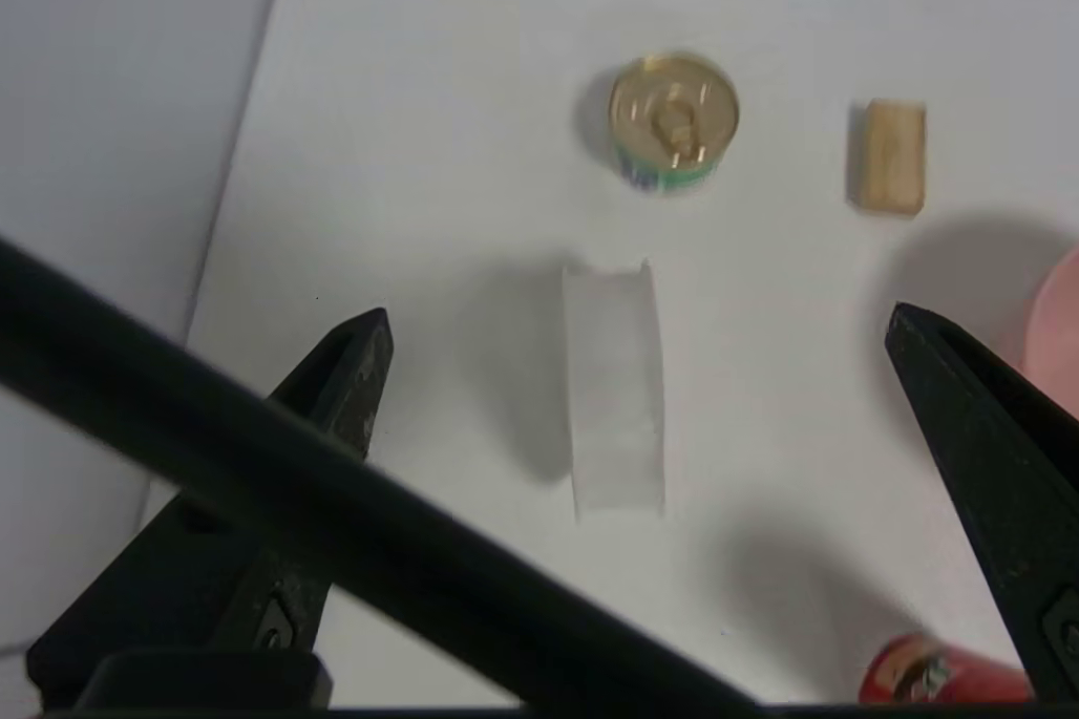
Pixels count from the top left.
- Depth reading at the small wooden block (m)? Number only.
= 0.354
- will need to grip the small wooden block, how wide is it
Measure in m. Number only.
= 0.033
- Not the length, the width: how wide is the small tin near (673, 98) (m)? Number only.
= 0.065
